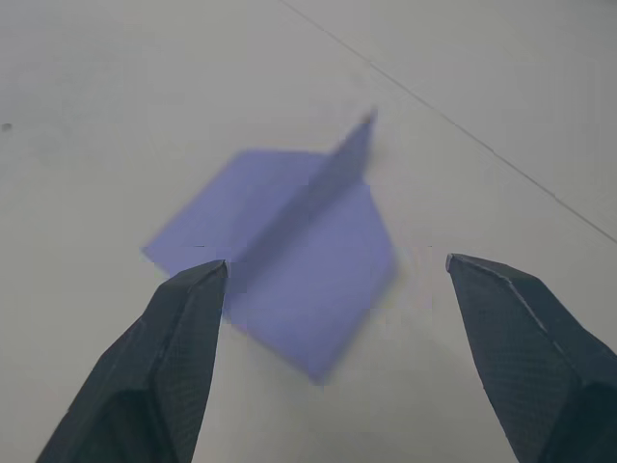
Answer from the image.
Pixel x=376, y=315 or pixel x=190, y=311, which one's closer?
pixel x=190, y=311
Give the depth of pixel x=209, y=306 relative to the camera. (Unit: centimeters) Digits only.
8.6
Can you tell how far pixel x=174, y=288 is from the camera? (Unit: centimeters) Digits only.
7.7
